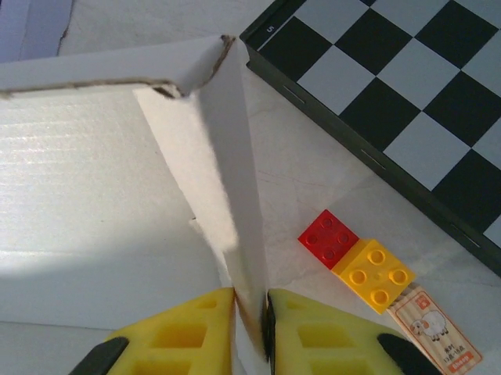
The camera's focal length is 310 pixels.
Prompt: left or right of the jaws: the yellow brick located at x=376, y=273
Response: right

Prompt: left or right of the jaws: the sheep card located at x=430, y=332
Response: right

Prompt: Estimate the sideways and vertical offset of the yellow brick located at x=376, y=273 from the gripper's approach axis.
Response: 7.4 cm to the right; 5.2 cm down

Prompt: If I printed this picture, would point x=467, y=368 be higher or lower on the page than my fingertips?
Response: lower

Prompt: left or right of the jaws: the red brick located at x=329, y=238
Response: right

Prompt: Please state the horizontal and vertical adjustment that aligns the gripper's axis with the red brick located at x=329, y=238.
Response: 5.8 cm to the right; 5.9 cm down

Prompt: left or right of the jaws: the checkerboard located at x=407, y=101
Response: right

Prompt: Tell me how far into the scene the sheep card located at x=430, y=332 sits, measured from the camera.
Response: 21.0 cm

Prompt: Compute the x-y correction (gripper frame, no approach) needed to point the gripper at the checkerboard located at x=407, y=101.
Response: 10.9 cm to the right; 3.3 cm up

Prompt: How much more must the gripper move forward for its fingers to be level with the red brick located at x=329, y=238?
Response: 11.7 cm

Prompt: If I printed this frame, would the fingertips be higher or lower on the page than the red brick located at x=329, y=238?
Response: lower

